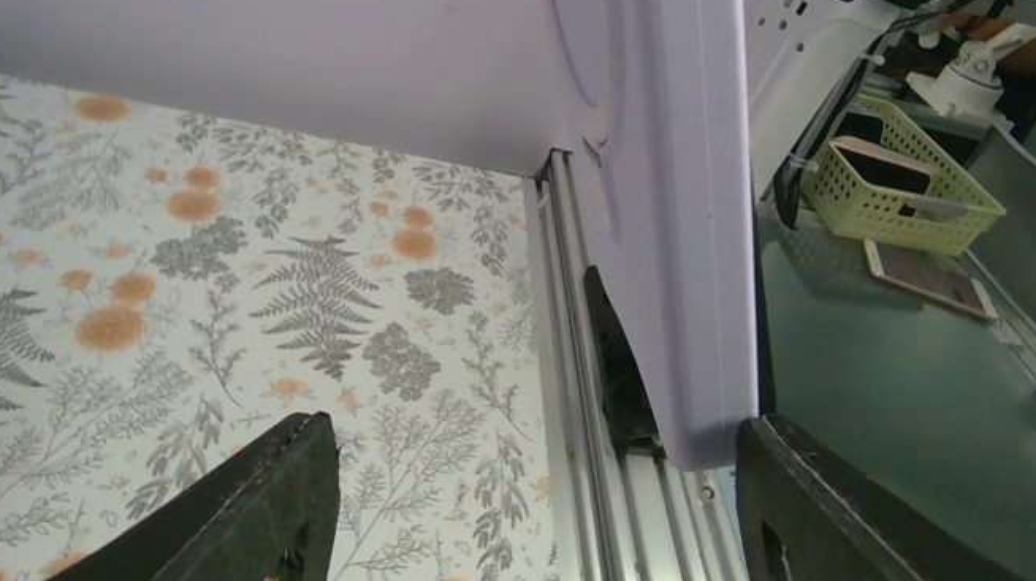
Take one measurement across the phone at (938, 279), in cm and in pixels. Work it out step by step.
Real size: about 16.2 cm
Edge pixels: (865, 251), (990, 300)
Apparent size = sqrt((990 - 865)^2 + (300 - 251)^2) = 134 px
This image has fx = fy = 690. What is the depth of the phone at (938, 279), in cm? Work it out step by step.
Distance from the camera = focal length * real size / apparent size = 690 * 16.2 / 134 = 83.4 cm
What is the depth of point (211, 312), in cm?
51.4
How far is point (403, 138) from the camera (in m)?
0.809
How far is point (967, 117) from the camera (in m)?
1.273
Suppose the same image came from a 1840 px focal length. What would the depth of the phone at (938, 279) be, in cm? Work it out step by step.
Distance from the camera = focal length * real size / apparent size = 1840 * 16.2 / 134 = 222.4 cm
